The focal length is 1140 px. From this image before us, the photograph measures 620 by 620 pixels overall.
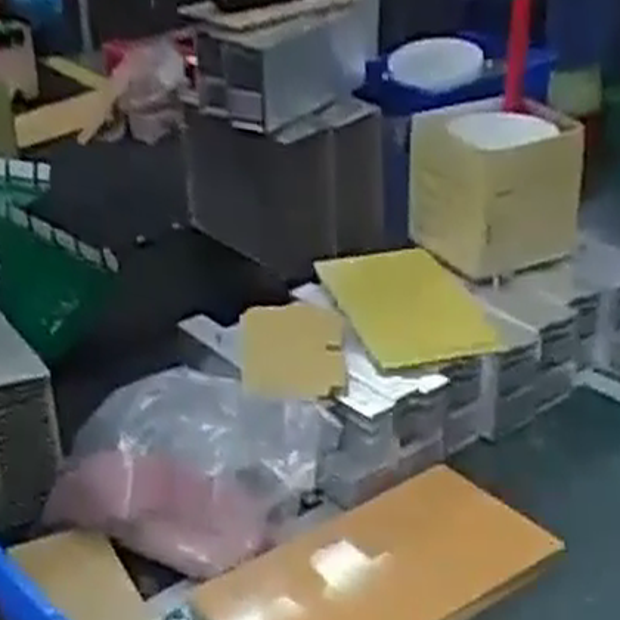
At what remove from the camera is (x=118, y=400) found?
2.634 feet

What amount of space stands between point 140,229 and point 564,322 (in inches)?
21.42

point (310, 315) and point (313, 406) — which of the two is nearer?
point (313, 406)

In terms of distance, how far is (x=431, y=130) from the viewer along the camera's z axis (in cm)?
95.1

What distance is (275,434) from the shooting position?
0.789 m

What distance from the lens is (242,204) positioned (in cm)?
121.9

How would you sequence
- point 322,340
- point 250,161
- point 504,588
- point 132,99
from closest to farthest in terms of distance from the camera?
point 504,588, point 322,340, point 250,161, point 132,99

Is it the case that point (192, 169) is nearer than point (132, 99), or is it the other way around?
point (192, 169)

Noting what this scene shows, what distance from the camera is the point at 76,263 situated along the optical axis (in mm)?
1087

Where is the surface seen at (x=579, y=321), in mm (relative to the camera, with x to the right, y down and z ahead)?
(217, 9, 932)

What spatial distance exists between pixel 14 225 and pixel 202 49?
0.255m

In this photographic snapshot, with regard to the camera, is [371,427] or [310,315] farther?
[310,315]

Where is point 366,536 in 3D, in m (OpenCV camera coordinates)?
(0.039, 0.156, 0.780)

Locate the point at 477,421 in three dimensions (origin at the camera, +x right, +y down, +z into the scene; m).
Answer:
(0.131, 0.087, 0.895)

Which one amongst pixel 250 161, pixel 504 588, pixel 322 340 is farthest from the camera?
pixel 250 161

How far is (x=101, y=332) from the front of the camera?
3.361 feet

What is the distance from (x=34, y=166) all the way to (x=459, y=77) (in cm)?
49.0

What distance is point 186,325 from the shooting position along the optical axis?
3.002 ft

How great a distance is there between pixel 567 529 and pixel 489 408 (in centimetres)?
13.9

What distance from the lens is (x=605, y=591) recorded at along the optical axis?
73.8 cm

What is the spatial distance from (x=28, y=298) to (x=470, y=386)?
0.454 meters

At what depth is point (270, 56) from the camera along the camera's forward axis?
107.1cm

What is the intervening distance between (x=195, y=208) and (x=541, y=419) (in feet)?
1.684
